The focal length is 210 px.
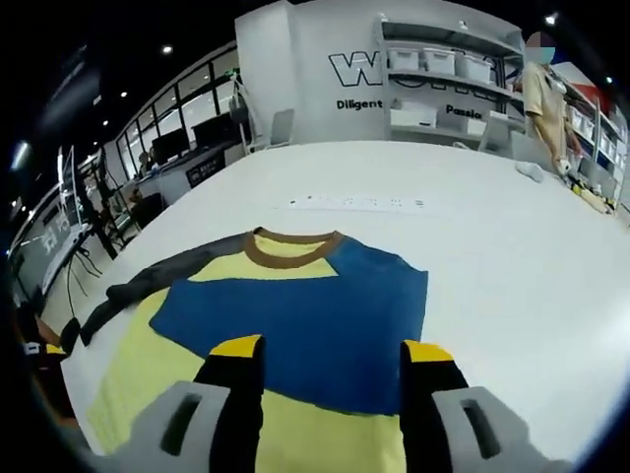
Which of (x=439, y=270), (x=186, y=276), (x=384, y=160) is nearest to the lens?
(x=439, y=270)

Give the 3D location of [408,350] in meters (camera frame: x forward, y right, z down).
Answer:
(0.089, 0.041, 0.052)

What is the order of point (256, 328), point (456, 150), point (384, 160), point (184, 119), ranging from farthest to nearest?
point (184, 119)
point (456, 150)
point (384, 160)
point (256, 328)

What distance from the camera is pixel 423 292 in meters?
0.183

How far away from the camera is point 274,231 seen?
0.313 m

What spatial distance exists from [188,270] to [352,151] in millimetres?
627

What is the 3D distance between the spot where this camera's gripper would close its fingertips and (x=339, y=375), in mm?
43

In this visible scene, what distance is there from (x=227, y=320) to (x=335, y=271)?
0.126m

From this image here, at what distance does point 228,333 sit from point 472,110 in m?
2.832

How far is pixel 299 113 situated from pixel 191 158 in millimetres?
1328

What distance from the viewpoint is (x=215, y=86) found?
2.339m

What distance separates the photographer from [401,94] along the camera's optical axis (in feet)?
5.713

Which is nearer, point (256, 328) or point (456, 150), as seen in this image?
point (256, 328)

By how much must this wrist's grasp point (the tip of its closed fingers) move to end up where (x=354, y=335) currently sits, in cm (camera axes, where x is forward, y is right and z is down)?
(3.3, 1.3, 1.9)

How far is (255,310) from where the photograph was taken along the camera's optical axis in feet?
0.629

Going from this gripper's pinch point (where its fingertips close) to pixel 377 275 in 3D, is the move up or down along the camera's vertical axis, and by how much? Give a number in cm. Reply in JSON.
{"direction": "up", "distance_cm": 2.5}

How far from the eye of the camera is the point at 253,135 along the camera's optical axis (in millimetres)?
2080

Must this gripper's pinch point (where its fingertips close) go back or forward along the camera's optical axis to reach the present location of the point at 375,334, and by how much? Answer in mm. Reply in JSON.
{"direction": "forward", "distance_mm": 31}

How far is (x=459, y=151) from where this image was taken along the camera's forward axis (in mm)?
638

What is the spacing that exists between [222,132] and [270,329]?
2.916m

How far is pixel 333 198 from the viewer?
1.238 feet

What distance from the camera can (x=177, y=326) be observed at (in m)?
0.177

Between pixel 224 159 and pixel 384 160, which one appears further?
pixel 224 159

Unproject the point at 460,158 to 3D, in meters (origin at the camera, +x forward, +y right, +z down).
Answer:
(0.556, 0.459, -0.303)

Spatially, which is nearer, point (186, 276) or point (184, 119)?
point (186, 276)

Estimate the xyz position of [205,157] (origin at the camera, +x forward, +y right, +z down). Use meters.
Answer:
(1.754, -1.257, -0.932)

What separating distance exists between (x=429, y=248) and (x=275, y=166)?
0.564m
